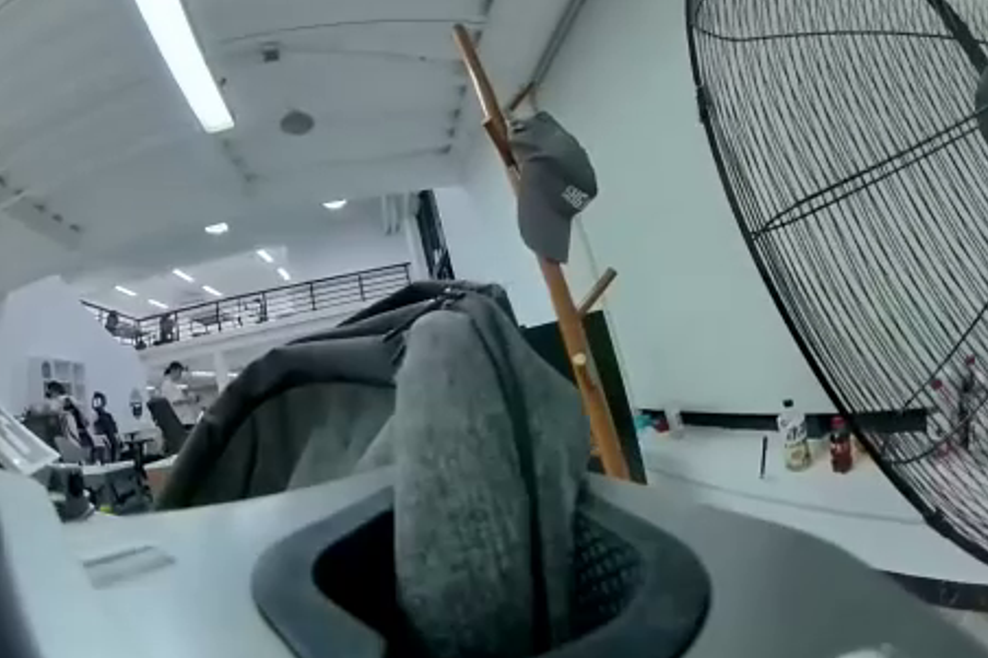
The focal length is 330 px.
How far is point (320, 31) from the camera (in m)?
1.39
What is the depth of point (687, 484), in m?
1.09
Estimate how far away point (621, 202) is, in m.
1.48
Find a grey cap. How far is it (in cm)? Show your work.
Position in the image: (551, 182)
Opposite edges: (516, 191), (595, 184)
Size in the image = √((595 − 516)² + (191 − 184)²) = 79 px
Real size ≈ 12.1 cm
Distance = focal length × real size ÷ size in the image = 330 × 12.1 ÷ 79 = 50.5 cm
